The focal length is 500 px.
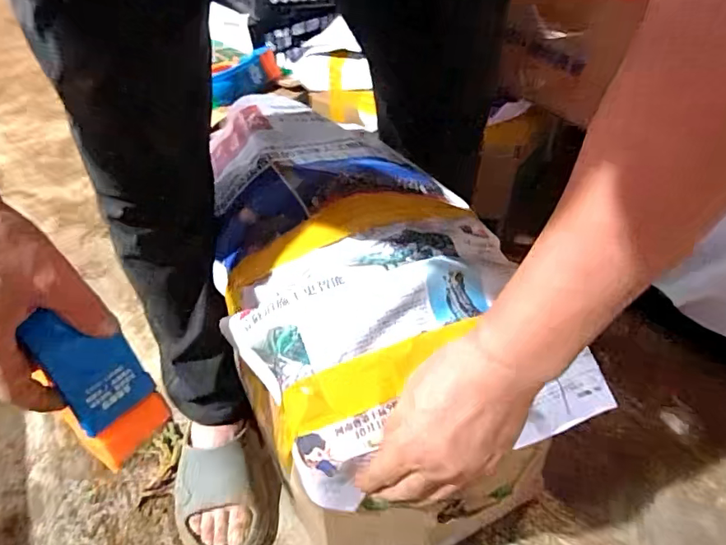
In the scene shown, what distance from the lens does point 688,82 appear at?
236mm

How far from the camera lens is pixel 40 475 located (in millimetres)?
679

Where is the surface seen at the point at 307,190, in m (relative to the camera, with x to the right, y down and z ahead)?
(-0.059, -0.087, 0.529)

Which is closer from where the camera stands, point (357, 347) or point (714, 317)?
point (357, 347)

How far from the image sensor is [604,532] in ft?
2.015

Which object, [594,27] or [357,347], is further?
[594,27]

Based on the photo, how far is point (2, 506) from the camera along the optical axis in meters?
0.651

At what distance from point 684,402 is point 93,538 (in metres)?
0.835

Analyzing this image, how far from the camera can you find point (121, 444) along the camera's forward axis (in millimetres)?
390

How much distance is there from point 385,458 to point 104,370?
22.2cm

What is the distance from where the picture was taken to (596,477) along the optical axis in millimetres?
660

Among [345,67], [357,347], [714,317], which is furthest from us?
[345,67]

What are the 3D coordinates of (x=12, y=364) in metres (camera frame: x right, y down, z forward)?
(-0.226, 0.059, 0.322)

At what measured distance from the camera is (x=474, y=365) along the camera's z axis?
0.331 metres

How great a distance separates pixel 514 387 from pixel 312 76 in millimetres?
860

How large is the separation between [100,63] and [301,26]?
976 mm

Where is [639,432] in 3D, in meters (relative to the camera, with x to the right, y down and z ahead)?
(0.394, 0.228, 0.712)

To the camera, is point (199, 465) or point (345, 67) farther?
point (345, 67)

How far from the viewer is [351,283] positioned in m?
0.435

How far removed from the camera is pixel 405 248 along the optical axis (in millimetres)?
468

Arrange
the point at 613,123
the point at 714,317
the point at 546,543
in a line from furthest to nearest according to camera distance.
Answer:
1. the point at 714,317
2. the point at 546,543
3. the point at 613,123

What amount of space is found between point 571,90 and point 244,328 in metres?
0.566

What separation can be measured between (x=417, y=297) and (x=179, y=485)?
0.416 meters
